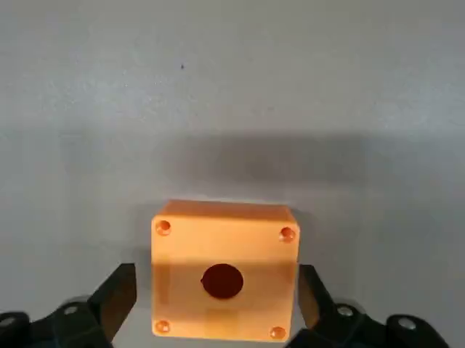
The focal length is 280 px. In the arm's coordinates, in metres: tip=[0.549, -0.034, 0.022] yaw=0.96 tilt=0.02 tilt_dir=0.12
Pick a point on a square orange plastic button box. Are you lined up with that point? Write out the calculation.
Square orange plastic button box: pixel (225, 257)
Going straight down, the gripper lands at: (218, 269)
Gap right in the image ≈ 0.004 m
Gap up in the image ≈ 0.010 m
Image right, in the arm's axes = (cos(yaw), sin(yaw)) = (cos(0.96), sin(0.96)) = (0.574, 0.819)
Image up, in the arm's axes = (-sin(yaw), cos(yaw)) = (-0.819, 0.574)
Move = gap right * image right + gap up * image up = 0.004 * (0.574, 0.819) + 0.010 * (-0.819, 0.574) = (-0.006, 0.009) m
Target = tip + move = (0.549, -0.034) + (-0.006, 0.009) = (0.543, -0.025) m
Length of the move = sqrt((-0.006)^2 + 0.009^2) = 0.011 m
Lined up (within 0.02 m)? 0.011 < 0.02, so yes
